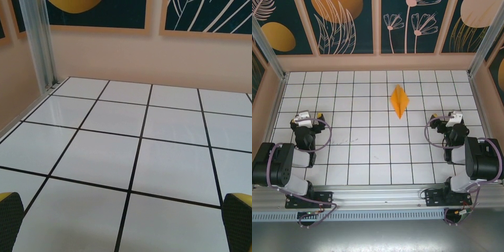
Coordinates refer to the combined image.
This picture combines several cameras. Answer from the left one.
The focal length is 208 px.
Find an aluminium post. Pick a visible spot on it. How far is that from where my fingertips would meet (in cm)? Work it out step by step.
Where the fingertips would meet: at (122, 202), depth ~ 9.4 cm
Aluminium post: at (41, 41), depth ~ 46.7 cm
Forward = object depth - fingertip depth = 46.7 - 9.4 = 37.3 cm
Right of the fingertips ~ -17.7 cm
Down from the fingertips ~ -22.8 cm
Total distance = sqrt(forward**2 + right**2 + down**2) = sqrt(37.3**2 + (-17.7)**2 + (-22.8)**2) = 47.2 cm
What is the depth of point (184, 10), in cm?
40.0
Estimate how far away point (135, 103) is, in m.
0.400
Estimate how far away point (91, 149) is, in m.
0.291
